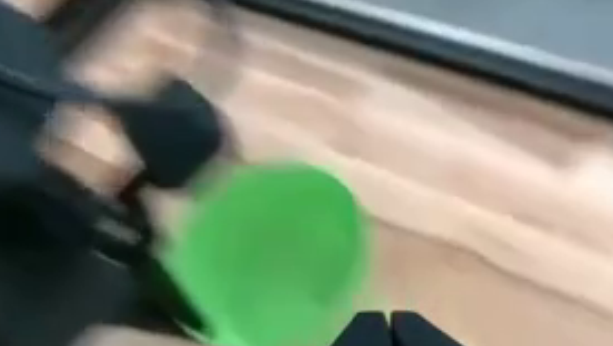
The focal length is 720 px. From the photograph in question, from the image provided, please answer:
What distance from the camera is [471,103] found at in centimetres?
53.0

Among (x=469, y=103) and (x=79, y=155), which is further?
(x=79, y=155)

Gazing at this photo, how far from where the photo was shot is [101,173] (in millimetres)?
596

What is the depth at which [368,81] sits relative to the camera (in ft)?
1.88

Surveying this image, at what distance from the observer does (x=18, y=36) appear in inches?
9.78

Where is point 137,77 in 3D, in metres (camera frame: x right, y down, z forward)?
(-0.148, -0.083, 0.653)

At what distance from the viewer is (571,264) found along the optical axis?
433 mm

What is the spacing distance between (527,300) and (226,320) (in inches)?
7.09

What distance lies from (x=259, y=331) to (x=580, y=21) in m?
1.56

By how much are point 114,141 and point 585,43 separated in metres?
1.38

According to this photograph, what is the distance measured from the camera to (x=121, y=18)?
2.328 ft

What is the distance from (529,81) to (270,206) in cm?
21.2

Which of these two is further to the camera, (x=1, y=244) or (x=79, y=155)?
(x=79, y=155)

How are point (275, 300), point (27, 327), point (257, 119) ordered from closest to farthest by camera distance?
point (27, 327) → point (275, 300) → point (257, 119)

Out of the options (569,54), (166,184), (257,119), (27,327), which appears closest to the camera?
(27,327)

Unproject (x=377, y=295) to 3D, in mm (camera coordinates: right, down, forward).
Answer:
(46, 78, 458)

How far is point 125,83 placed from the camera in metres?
0.65

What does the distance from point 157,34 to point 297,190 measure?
12.23 inches

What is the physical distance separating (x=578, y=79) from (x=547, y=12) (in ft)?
4.52

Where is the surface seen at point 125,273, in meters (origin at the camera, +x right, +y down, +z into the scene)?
(-0.072, 0.040, 0.292)

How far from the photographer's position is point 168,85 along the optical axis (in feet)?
1.18

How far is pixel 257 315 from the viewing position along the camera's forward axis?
0.42m

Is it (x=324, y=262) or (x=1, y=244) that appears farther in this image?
(x=324, y=262)
